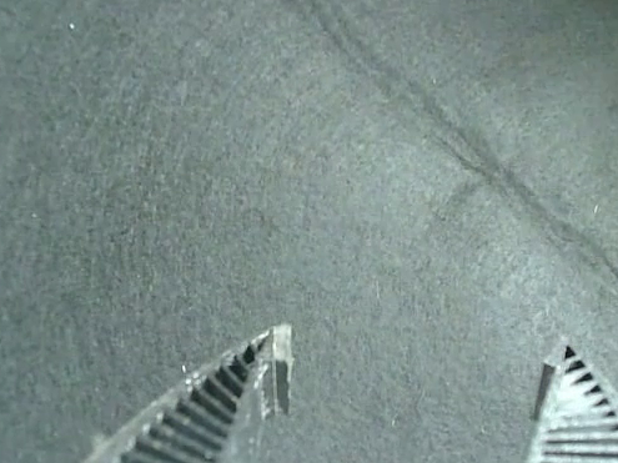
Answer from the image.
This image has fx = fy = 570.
Q: Report the depth value at pixel (18, 302). Measure in centimetres. Leave out the unit.
A: 16.2
Q: How much distance separates the camera from pixel (322, 96) in centimetres? Leave out the unit.
A: 20.3
Q: Give me the difference in range between pixel (159, 104) and pixel (310, 387), the first being farther. Measure in centimetres. Leave out the unit.
A: 2.7
Q: Estimate the distance between the camera and pixel (195, 207). Measure in centimetres. Leave out the unit.
A: 18.0
Q: Tell me the distance between the camera and pixel (515, 360). Measure in centimetres. Leave out the unit.
A: 17.5
